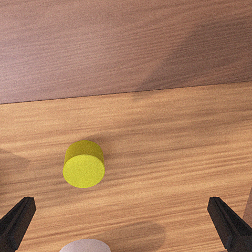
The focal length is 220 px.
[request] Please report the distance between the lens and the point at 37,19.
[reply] 165 mm.
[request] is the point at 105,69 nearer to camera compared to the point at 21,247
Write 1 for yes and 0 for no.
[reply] 1
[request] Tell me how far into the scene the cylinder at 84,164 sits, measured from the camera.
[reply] 197 mm.
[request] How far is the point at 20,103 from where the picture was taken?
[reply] 190 mm.
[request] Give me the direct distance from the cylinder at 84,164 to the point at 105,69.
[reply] 87 mm.
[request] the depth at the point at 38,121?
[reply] 200 mm.
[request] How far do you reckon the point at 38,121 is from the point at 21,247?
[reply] 177 mm.
